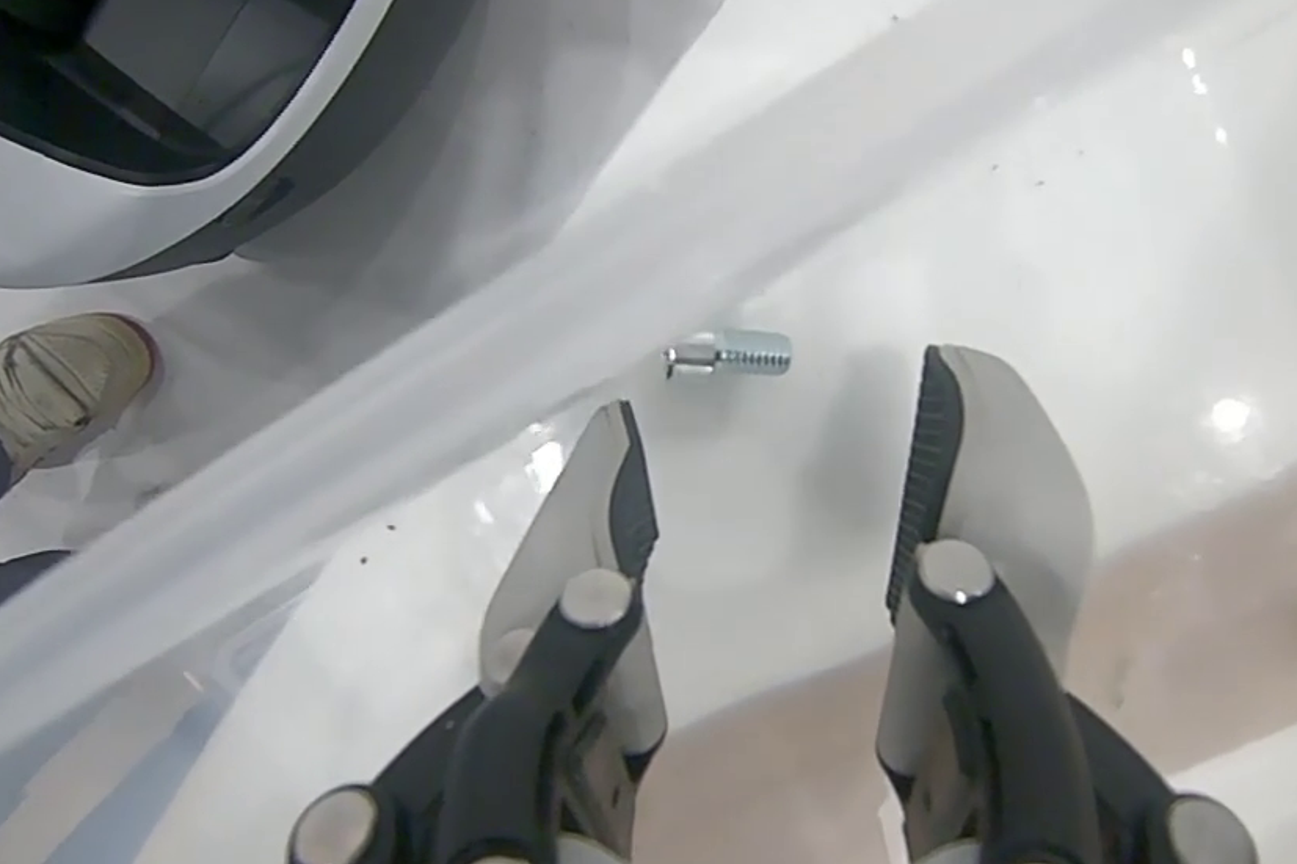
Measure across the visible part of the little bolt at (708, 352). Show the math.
Actual size ≈ 2.2 cm
Endpoints: (663, 354), (790, 350)
Size in the image = sqrt((790 - 663)^2 + (354 - 350)^2) = 127 px
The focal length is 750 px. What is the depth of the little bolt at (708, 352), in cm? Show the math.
Depth = focal length * actual size / size in the image = 750 * 2.2 / 127 = 13.0 cm
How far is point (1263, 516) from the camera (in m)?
0.151
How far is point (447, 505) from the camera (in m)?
0.141
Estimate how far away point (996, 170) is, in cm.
13.1
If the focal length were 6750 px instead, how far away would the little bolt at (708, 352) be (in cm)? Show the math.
Depth = focal length * actual size / size in the image = 6750 * 2.2 / 127 = 116.9 cm
